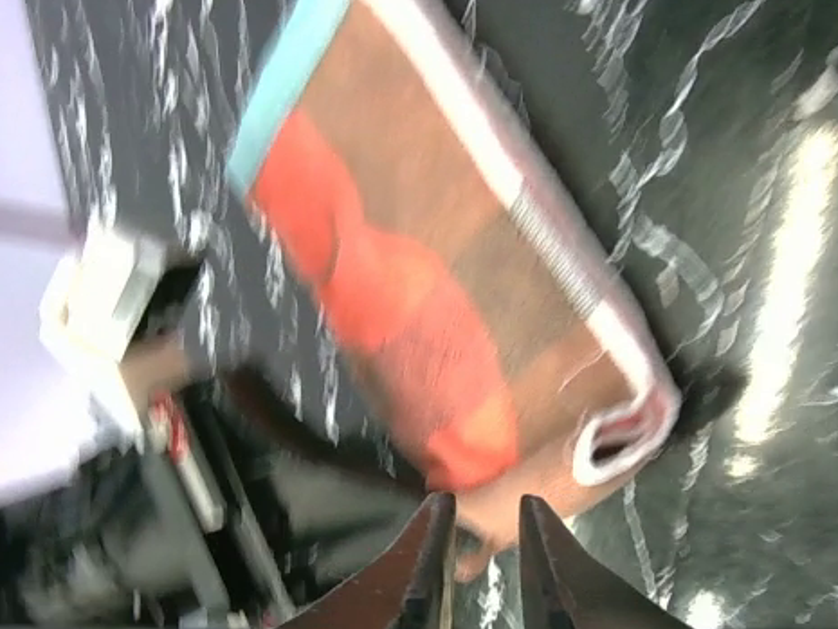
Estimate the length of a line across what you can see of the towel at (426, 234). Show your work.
Physical size ~ 22.4 cm
Edges: (287, 17), (596, 499)
Size in the image = sqrt((596 - 287)**2 + (499 - 17)**2) = 573 px
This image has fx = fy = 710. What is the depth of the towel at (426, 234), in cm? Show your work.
Distance = focal length * physical size / size in the image = 710 * 22.4 / 573 = 27.8 cm
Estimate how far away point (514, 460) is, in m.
0.270
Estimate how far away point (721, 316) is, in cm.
21.3
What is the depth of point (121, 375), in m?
0.248
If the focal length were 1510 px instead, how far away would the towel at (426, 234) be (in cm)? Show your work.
Distance = focal length * physical size / size in the image = 1510 * 22.4 / 573 = 59.0 cm
